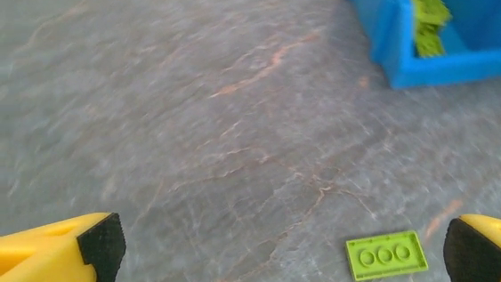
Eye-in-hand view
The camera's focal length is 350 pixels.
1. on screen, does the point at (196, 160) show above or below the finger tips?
Above
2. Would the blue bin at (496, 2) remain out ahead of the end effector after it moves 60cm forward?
Nope
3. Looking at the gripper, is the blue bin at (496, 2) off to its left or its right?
Right
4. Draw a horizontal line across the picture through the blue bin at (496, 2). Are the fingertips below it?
Yep
